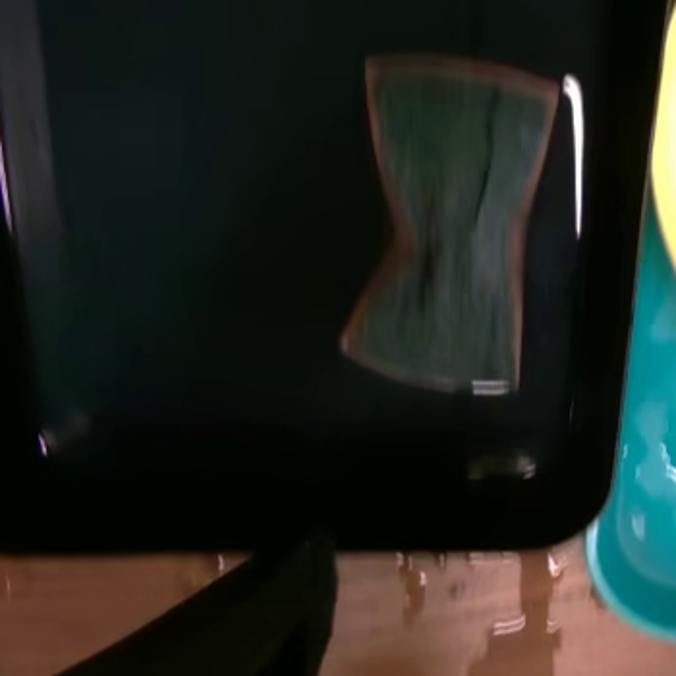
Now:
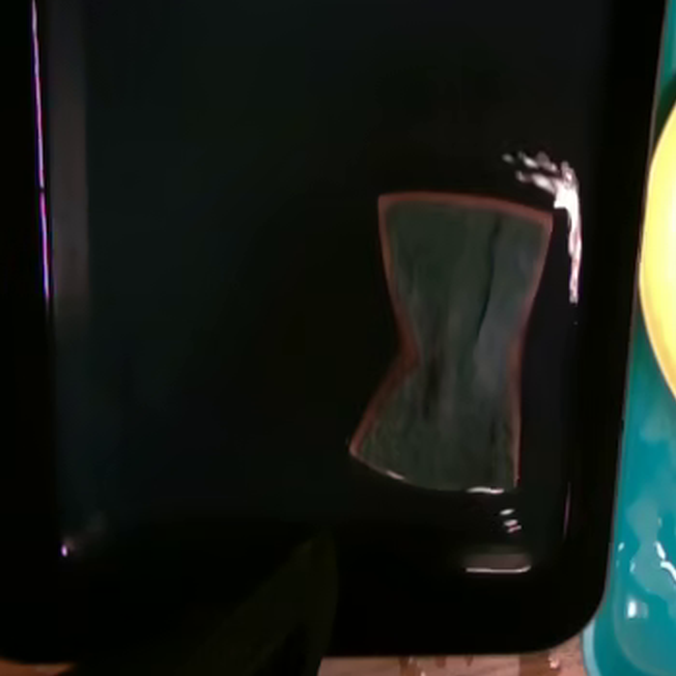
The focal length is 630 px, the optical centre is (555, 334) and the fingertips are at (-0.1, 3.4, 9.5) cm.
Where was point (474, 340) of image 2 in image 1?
[472, 225]
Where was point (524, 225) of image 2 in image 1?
[526, 95]
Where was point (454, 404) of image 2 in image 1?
[452, 293]
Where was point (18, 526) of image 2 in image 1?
out of view
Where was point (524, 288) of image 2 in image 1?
[526, 169]
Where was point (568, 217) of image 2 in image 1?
[574, 88]
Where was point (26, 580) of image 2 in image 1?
[11, 481]
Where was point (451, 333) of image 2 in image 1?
[448, 216]
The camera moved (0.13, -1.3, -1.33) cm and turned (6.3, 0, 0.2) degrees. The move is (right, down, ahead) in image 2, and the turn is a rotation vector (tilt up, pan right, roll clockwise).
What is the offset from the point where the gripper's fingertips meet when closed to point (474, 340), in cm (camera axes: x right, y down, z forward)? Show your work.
Match in image 1: (472, 225)
Lens distortion: small
Without the rotation = (472, 225) rotated by (-6.3, 0, -0.2) degrees = (473, 296)
Parallax in y = 296 - 340 = -44 px
Pixels from centre = 296 - 334 = -38 px
Depth = (focal length × move down - pixels from centre × move ahead) / parallax = (630 × (-1.3) - (-38) × (-1.33)) / (-44) = (-819 - 50.54) / (-44) = -869.54 / (-44) = 19.8 cm
Right of the camera = (x - centre x) × depth / focal length = (474 - 555) × 19.8 / 630 = -2.5 cm
Down from the camera = (y - centre y) × depth / focal length = (340 - 334) × 19.8 / 630 = 0.2 cm
Offset = (right, down, depth) - fingertips = (-2.5, 0.2, 19.8) - (-0.1, 3.4, 9.5) = (-2.4, -3.2, 10.3) cm
Between the fingers? no
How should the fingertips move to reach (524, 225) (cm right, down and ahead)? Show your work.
Match in image 1: (526, 95)
Lens distortion: small
Without the rotation = (526, 95) rotated by (-6.3, 0, -0.2) degrees = (526, 171)
Parallax in y = 171 - 225 = -54 px
Pixels from centre = 171 - 334 = -163 px
Depth = (focal length × move down - pixels from centre × move ahead) / parallax = (630 × (-1.3) - (-163) × (-1.33)) / (-54) = (-819 - 216.79) / (-54) = -1035.79 / (-54) = 19.2 cm
Right of the camera = (x - centre x) × depth / focal length = (524 - 555) × 19.2 / 630 = -0.9 cm
Down from the camera = (y - centre y) × depth / focal length = (225 - 334) × 19.2 / 630 = -3.3 cm
Offset = (right, down, depth) - fingertips = (-0.9, -3.3, 19.2) - (-0.1, 3.4, 9.5) = (-0.8, -6.7, 9.7) cm
Between the fingers? no
